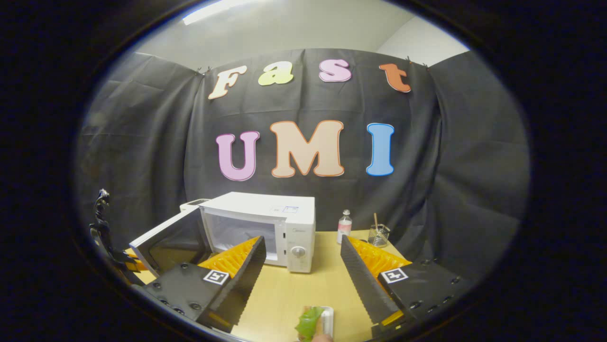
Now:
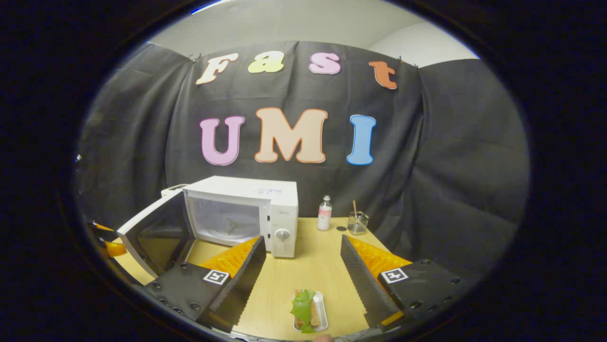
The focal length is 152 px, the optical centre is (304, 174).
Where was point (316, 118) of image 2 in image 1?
[332, 129]
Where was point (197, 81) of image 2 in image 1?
[209, 96]
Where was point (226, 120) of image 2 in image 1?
[242, 136]
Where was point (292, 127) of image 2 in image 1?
[307, 140]
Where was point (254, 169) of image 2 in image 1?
[272, 184]
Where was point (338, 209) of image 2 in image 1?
[359, 222]
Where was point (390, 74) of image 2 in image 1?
[402, 76]
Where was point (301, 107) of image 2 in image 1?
[316, 118]
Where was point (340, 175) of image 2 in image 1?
[360, 187]
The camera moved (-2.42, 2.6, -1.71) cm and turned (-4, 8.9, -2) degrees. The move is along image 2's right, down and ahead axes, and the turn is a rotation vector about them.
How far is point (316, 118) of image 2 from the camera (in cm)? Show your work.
Same point in image 1: (332, 129)
Lens distortion: too large to triangulate
Estimated depth ≈ 74.4 cm
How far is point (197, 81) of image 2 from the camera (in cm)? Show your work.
Same point in image 1: (209, 96)
Lens distortion: too large to triangulate
Estimated depth ≈ 58.9 cm
